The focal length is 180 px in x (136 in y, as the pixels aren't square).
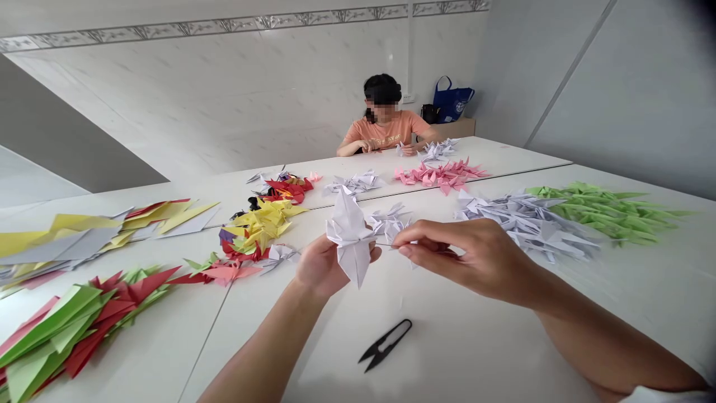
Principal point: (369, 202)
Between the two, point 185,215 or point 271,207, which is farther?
point 185,215

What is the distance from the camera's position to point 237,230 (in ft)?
1.770

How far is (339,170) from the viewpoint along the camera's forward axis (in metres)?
0.919

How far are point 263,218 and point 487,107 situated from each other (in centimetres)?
232.2

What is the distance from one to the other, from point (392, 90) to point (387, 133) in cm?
31.5

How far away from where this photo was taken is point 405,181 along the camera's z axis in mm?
665

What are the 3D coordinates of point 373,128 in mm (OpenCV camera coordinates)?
(25, -619, 1123)

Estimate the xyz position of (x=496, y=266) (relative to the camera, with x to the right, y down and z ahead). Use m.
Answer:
(0.089, 0.060, 0.124)

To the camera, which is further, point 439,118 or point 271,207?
point 439,118

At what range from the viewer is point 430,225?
5.46 inches

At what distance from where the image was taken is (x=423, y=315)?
29.9 cm

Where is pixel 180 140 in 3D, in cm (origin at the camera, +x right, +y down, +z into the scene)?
(-167.4, -72.0, 156.3)

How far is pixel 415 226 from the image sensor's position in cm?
14.4

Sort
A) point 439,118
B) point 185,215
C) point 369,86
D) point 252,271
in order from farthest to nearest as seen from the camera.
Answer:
point 439,118
point 369,86
point 185,215
point 252,271

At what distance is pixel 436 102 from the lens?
1770mm

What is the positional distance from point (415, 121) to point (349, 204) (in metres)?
1.186

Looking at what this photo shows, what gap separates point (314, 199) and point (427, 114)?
6.165 feet

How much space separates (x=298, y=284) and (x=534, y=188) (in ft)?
2.419

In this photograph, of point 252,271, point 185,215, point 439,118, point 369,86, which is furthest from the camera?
point 439,118

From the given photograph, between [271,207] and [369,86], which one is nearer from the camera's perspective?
[271,207]

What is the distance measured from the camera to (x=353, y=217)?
0.598 ft

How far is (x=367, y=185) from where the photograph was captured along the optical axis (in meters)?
0.686

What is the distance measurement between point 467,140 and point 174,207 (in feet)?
4.797
